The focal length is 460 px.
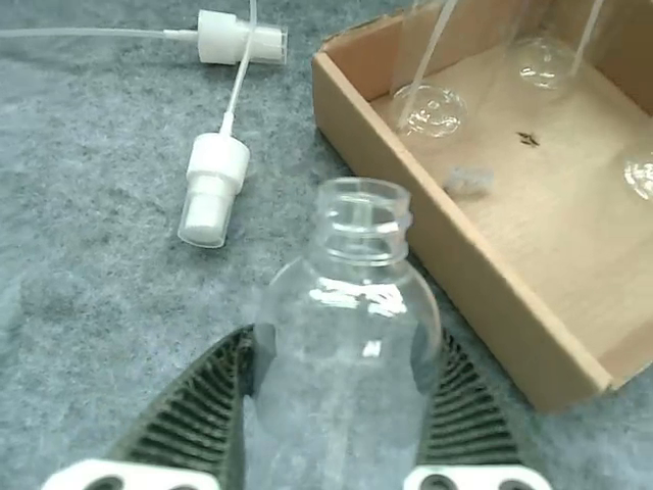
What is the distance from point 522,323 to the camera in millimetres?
141

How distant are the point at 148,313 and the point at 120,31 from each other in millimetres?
148

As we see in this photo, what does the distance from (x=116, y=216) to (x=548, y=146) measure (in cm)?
19.4

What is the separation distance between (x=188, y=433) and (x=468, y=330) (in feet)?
0.39

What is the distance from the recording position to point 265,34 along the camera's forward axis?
0.715 ft

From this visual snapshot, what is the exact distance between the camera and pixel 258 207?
19.5 centimetres

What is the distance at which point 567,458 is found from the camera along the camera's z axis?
0.16 metres

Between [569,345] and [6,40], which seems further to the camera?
[6,40]

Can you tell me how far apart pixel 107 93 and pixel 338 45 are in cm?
11.4

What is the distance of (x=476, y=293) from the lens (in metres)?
0.16

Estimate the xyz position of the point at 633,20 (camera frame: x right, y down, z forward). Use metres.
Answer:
(0.137, -0.104, 0.212)

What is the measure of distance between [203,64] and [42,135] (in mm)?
80

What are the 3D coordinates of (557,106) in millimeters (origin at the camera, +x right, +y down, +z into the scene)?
(107, -68, 227)

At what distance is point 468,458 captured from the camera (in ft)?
0.27

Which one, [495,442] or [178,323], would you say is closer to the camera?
[495,442]

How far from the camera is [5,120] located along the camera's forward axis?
20.8cm

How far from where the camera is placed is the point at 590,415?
0.16m

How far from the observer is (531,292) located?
0.451 feet

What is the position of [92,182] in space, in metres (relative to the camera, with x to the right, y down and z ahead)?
(-0.104, -0.027, 0.196)

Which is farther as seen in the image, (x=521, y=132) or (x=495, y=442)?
(x=521, y=132)

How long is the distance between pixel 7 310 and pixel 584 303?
0.718 ft

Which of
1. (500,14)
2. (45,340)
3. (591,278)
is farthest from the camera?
(500,14)

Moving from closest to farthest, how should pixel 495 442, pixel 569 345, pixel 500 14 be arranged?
1. pixel 495 442
2. pixel 569 345
3. pixel 500 14
